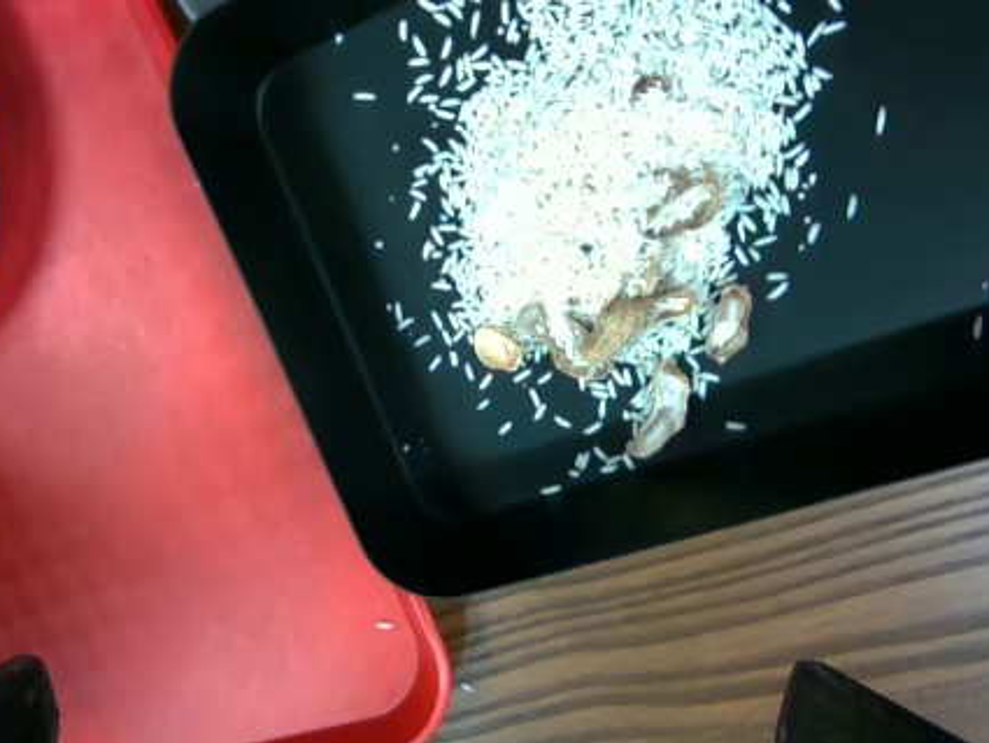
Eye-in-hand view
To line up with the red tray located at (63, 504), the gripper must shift left.
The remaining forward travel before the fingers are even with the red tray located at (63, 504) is 19.3 cm.
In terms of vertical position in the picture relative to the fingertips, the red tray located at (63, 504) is further up.
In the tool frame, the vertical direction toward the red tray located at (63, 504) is down.
